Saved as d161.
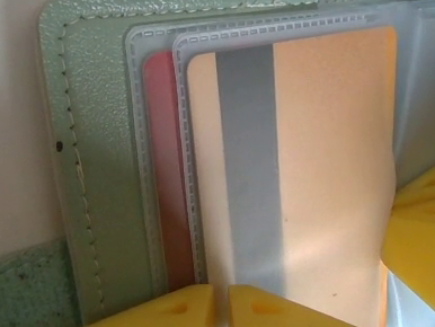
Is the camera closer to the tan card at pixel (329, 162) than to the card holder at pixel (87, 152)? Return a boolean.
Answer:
false
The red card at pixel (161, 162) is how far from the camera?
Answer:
8 centimeters
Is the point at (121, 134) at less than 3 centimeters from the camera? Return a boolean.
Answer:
false
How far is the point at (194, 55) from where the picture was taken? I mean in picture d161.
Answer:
8 centimeters
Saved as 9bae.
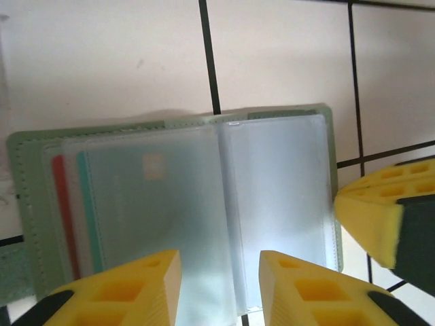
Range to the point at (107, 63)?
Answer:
11 centimeters
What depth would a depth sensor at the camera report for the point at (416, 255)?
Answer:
11 centimeters
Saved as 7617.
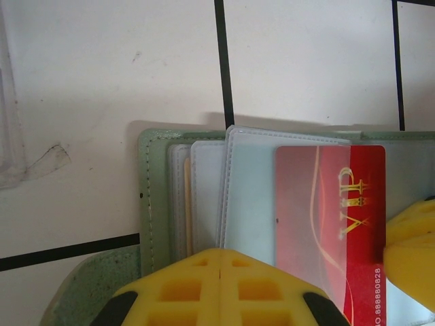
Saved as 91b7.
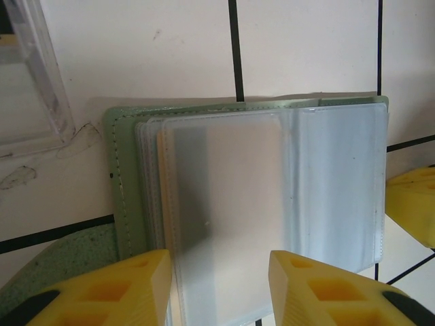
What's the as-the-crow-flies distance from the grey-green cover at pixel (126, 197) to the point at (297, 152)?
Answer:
8 centimeters
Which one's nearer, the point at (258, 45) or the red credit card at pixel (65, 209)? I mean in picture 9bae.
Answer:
the red credit card at pixel (65, 209)
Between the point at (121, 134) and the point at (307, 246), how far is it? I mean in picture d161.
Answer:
5 centimeters
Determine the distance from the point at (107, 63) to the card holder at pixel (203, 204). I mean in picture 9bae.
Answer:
7 centimeters
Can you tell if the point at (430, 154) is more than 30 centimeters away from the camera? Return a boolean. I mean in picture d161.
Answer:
false
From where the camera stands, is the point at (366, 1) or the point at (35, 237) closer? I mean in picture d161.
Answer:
the point at (35, 237)
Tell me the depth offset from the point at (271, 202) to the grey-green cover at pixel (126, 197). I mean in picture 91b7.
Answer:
-2 centimeters
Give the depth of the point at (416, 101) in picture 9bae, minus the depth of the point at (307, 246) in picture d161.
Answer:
9 centimeters
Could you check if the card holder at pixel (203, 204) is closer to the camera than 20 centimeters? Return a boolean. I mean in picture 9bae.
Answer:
true
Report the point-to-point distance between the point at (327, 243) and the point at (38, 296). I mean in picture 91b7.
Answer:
13 centimeters
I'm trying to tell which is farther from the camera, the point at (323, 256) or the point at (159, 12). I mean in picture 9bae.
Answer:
the point at (323, 256)
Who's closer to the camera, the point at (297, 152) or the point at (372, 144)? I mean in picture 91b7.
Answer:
the point at (297, 152)
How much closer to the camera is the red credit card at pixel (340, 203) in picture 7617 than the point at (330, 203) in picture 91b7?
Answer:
3 centimeters
